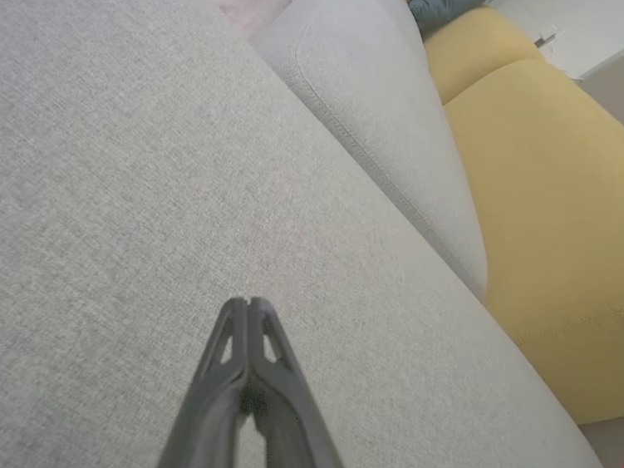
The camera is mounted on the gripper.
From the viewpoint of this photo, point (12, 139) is 0.139 metres away.
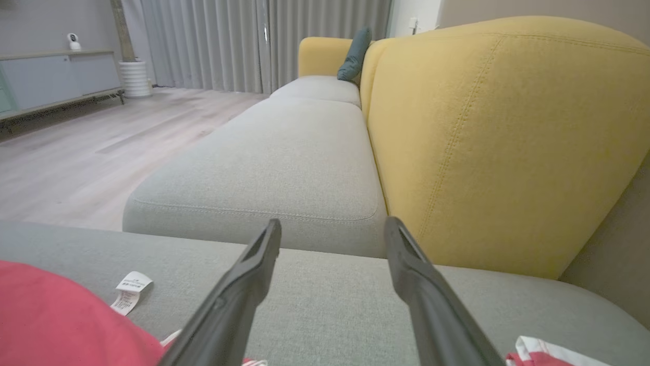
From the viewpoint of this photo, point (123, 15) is 2.730 metres away.
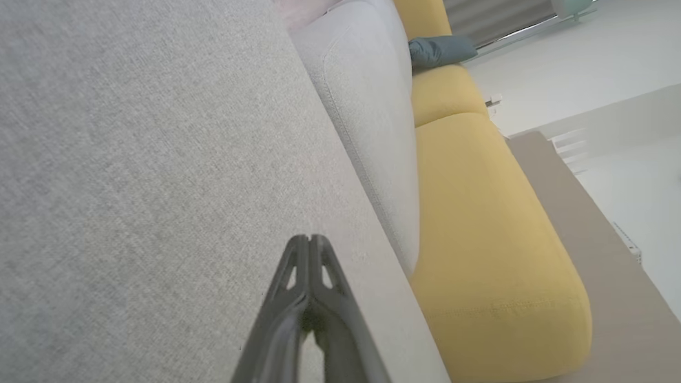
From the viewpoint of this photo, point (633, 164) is 1.741 metres away.
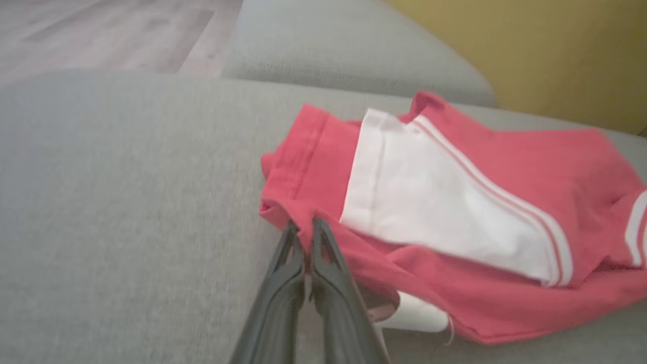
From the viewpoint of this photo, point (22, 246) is 0.131 metres away.
